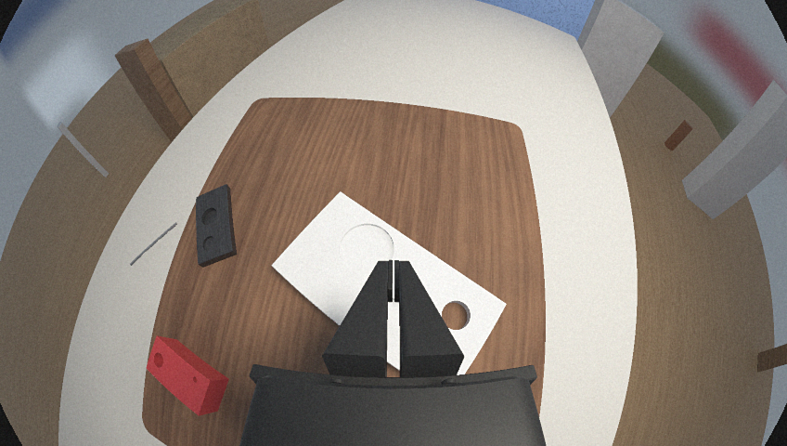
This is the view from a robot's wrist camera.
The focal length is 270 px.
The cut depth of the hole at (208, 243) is 0.003 m.
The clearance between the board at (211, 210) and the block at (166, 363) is 0.074 m.
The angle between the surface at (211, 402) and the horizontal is 90 degrees.
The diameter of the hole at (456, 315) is 0.023 m.
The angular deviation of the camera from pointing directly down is 27 degrees.
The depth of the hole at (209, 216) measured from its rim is 0.005 m.
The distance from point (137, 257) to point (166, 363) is 0.141 m.
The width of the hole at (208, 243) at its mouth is 0.014 m.
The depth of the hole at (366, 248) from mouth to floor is 0.003 m.
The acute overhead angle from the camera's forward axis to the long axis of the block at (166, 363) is 75 degrees.
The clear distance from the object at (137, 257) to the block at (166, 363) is 0.111 m.
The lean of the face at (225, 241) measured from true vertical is 90 degrees.
